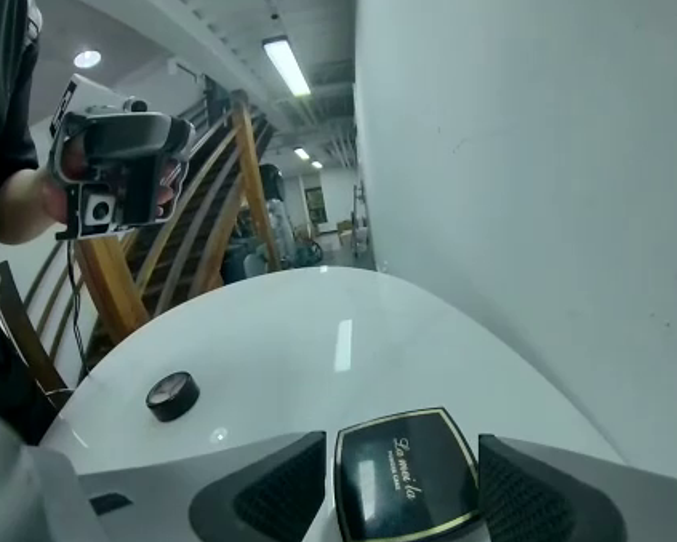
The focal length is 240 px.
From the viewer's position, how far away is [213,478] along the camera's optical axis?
4.8cm

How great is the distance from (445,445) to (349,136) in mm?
4222

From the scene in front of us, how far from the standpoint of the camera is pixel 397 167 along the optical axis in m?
0.676

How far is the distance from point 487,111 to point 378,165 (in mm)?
1040

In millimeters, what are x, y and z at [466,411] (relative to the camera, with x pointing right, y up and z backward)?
(80, -89, -122)

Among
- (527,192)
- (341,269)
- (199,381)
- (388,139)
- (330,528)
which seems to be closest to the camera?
(330,528)

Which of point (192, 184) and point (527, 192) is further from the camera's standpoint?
point (192, 184)

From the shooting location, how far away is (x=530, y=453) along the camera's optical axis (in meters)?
0.046

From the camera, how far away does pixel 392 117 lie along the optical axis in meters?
0.641

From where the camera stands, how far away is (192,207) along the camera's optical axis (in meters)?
1.746

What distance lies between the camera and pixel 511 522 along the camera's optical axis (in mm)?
36

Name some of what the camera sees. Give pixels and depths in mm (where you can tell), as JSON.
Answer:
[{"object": "round jar", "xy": [170, 392]}, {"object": "compact", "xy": [404, 491], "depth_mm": 66}]

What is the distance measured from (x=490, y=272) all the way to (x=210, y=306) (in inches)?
18.71

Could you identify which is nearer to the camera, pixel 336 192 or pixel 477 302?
pixel 477 302

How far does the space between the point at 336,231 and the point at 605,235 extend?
153.20 inches

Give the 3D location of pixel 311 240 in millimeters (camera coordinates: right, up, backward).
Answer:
(-428, 478, -3898)

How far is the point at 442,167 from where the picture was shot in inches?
12.53

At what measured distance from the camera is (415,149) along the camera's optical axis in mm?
458
